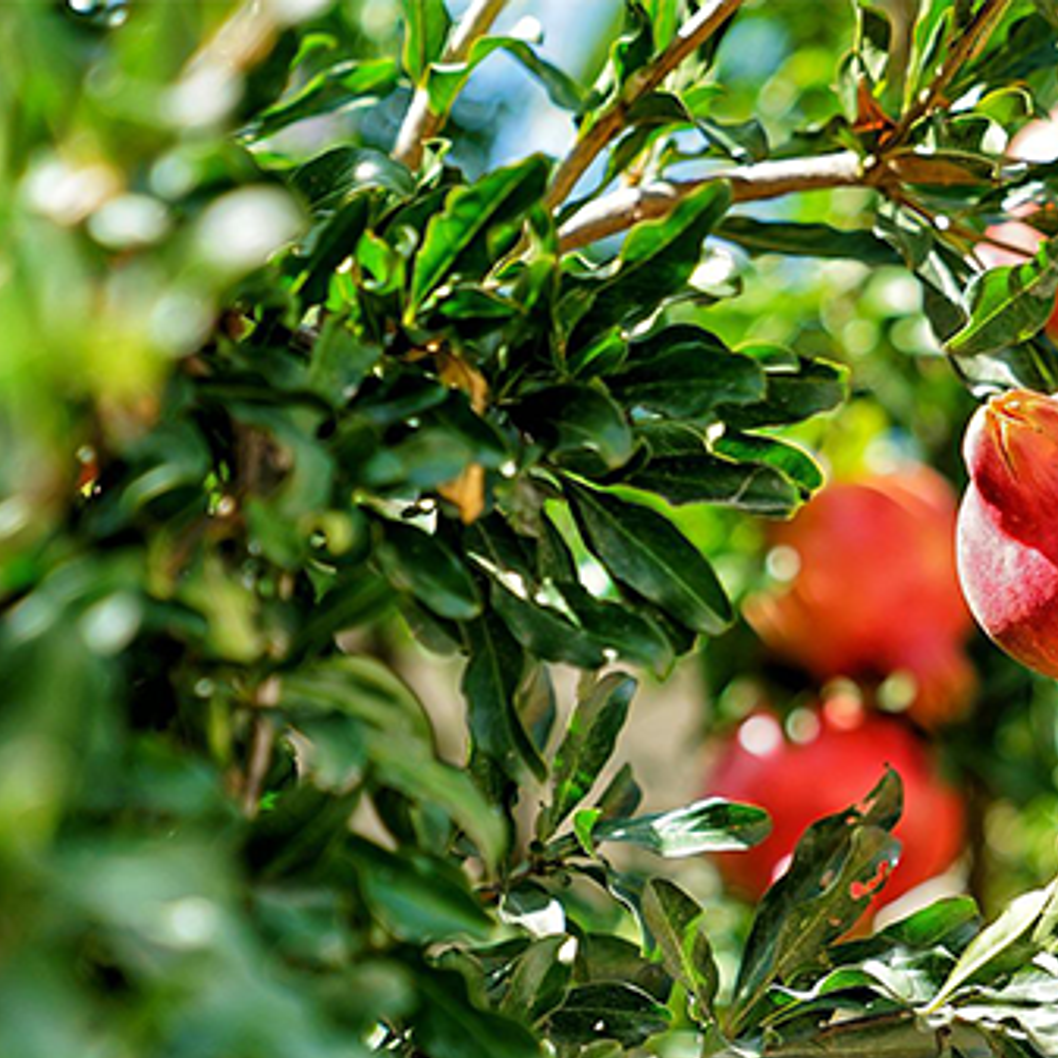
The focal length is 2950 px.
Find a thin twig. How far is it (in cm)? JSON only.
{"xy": [736, 180], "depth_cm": 66.5}
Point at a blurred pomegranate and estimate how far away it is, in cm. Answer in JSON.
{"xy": [874, 588], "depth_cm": 101.9}
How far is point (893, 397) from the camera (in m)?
1.11
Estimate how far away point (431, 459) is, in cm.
50.0
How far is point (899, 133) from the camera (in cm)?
66.8
